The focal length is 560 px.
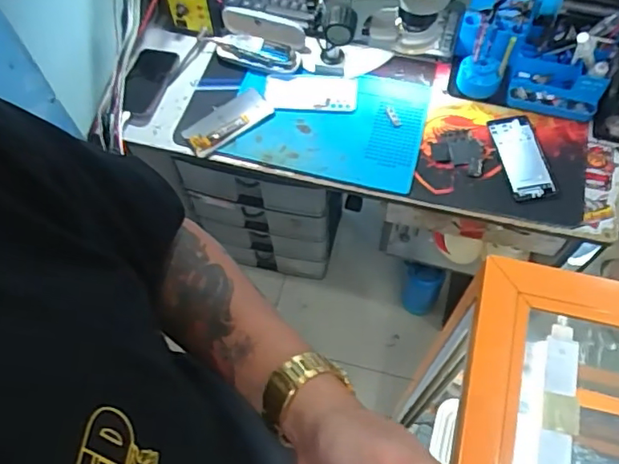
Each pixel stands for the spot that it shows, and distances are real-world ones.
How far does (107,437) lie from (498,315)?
282mm

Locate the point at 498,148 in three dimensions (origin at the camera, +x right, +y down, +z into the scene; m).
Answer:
(0.316, -0.140, 0.933)

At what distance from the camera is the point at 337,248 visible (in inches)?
63.34

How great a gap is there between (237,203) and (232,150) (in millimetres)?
336

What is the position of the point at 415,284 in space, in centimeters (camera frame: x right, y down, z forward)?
(25.9, 12.7, 135.9)

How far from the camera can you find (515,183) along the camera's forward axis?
90.5 centimetres

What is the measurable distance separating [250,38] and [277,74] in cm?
9.0

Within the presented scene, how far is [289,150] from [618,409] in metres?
0.604

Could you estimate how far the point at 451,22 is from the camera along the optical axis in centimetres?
96.5

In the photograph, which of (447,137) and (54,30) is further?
(447,137)

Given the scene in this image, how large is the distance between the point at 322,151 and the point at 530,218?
13.90 inches

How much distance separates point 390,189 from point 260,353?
1.915 feet

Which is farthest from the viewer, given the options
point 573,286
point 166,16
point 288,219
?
point 288,219

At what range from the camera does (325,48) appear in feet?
3.335

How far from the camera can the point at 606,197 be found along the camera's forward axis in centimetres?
88.8

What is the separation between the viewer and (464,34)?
0.970 metres

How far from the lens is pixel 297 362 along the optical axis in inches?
13.90

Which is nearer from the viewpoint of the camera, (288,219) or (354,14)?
(354,14)

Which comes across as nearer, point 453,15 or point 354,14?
point 354,14

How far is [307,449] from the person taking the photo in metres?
0.321

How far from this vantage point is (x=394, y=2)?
0.845 m

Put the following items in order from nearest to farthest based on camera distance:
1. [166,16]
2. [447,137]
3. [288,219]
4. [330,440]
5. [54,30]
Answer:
[330,440] → [54,30] → [447,137] → [166,16] → [288,219]

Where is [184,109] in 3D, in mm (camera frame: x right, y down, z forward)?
(-223, -220, 1003)
